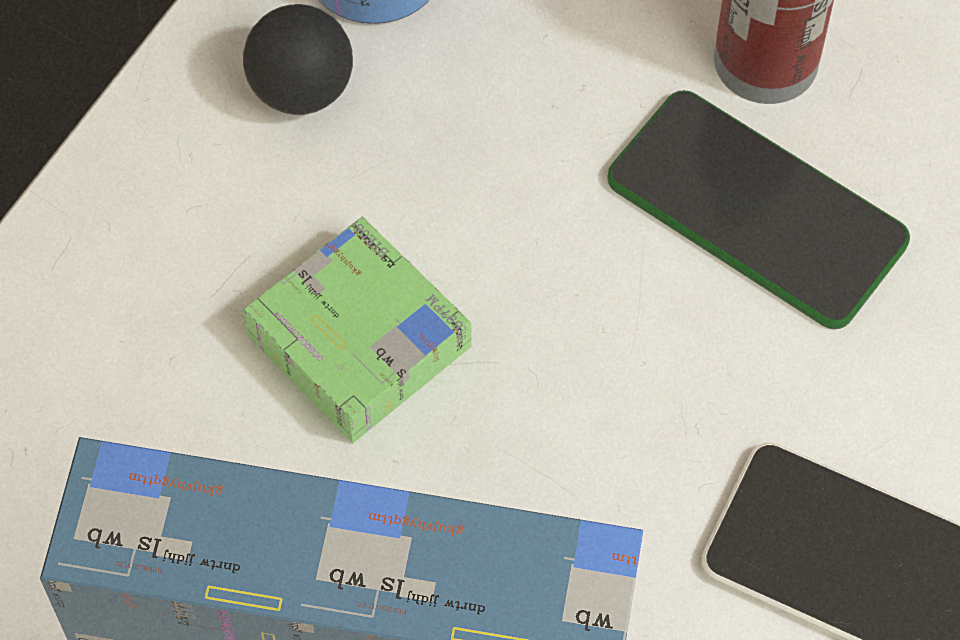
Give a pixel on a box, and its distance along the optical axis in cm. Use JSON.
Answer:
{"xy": [357, 328], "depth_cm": 118.5}

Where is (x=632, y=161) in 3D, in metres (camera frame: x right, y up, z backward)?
(0.078, 0.081, -1.251)

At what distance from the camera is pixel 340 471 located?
118.2 centimetres

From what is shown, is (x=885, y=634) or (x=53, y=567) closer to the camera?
(x=53, y=567)

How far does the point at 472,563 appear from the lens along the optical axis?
82.6cm

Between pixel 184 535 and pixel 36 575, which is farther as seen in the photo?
pixel 36 575

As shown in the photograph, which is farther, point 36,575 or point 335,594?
point 36,575

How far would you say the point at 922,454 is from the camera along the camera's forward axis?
1.185 m

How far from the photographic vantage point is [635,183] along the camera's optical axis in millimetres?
1245

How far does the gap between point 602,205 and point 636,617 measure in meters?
0.223

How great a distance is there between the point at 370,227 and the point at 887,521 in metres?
0.291

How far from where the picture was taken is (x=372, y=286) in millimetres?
1195

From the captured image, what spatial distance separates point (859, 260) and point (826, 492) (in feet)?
0.422

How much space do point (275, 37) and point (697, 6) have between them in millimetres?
233

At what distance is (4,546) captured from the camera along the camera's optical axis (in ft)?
3.819

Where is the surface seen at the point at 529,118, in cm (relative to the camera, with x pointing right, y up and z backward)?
(2.6, 10.5, -127.2)

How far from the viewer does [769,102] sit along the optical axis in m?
1.275

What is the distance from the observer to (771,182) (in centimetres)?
124.5
